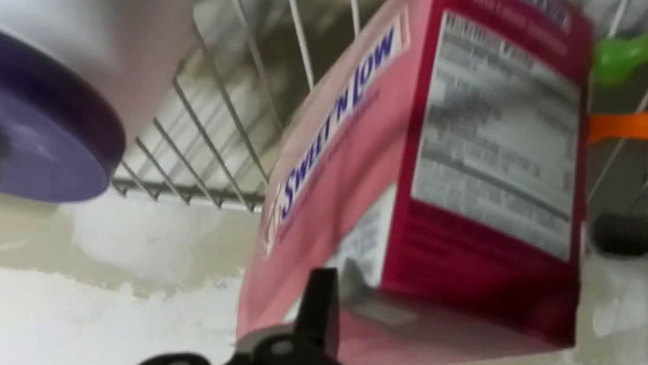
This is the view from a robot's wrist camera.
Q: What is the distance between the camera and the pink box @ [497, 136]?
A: ~6.5 inches
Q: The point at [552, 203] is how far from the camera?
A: ~6.5 inches
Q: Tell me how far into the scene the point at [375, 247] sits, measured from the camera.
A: ~6.0 inches
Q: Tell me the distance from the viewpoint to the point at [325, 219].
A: ~7.5 inches
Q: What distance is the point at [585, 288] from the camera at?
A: ~15.6 inches
